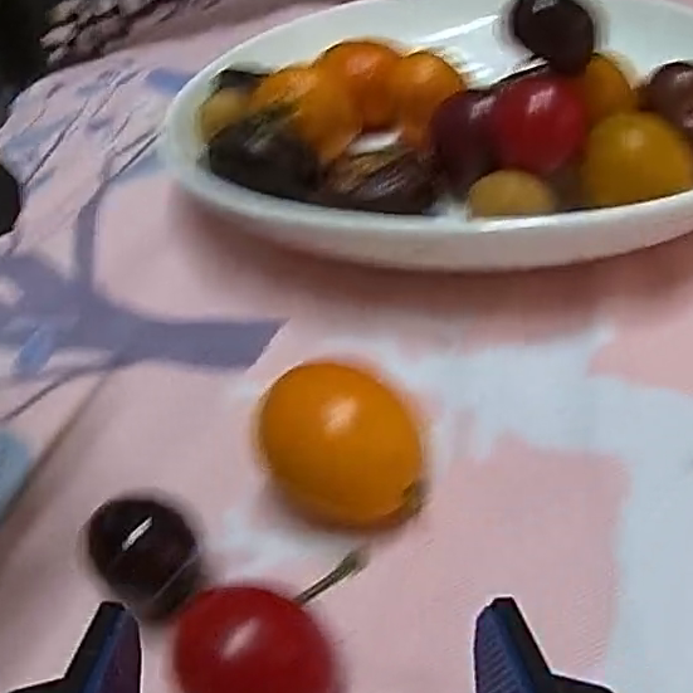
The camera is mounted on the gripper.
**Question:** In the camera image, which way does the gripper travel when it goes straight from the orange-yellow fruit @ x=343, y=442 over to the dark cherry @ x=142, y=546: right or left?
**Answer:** Left.

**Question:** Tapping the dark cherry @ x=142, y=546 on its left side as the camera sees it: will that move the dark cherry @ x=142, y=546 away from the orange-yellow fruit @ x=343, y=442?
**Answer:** No.

